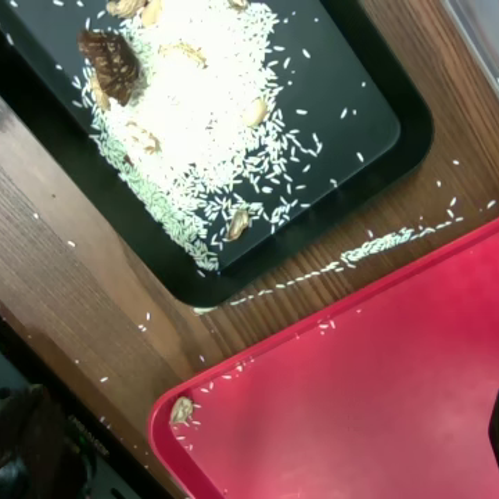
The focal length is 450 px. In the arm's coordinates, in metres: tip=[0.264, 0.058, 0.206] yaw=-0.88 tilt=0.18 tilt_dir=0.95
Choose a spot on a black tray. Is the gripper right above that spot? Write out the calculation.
Black tray: at (33, 88)
Spot straight below the gripper: (290, 210)
Error right in the image ≈ -0.162 m
Error up in the image ≈ 0.078 m
Image right, in the arm's axes = (cos(yaw), sin(yaw)) = (cos(-0.88), sin(-0.88)) = (0.637, -0.771)
Image up, in the arm's axes = (-sin(yaw), cos(yaw)) = (0.771, 0.637)
Move = error right × image right + error up × image up = -0.162 × (0.637, -0.771) + 0.078 × (0.771, 0.637) = (-0.043, 0.175) m
Goal = tip + move = (0.264, 0.058) + (-0.043, 0.175) = (0.221, 0.233) m
Length of the move = √((-0.043)² + 0.175²) = 0.180 m
Lined up (within 0.02 m)? 0.180 ≥ 0.02, so no
